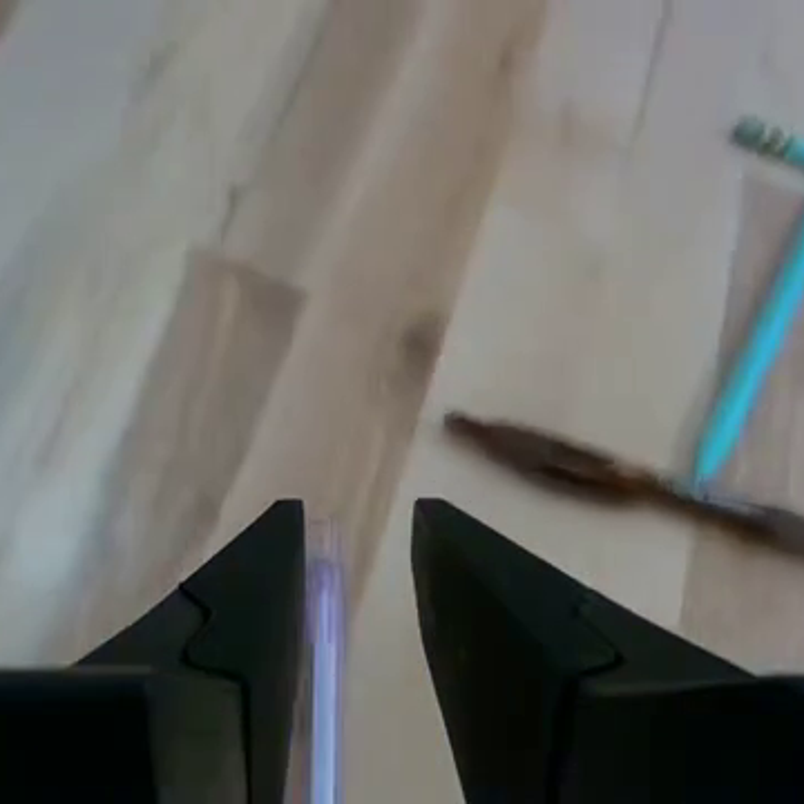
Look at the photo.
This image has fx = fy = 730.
**How far away does the dark brown pen at <673, 492> sit from the point where this was shot in cm? Number only.**
21.4

**How far across, left or right, is the pale purple pen at <322, 615> from the jaws in cm?**
left 0.4

**To aim straight at the pale purple pen at <322, 615>, how far up or down in the gripper frame should the gripper travel in cm?**
down 6.1

**Determine if the end effector, advanced 11 cm along its pointing direction, would still be short of the pale purple pen at <322, 615>.**
no

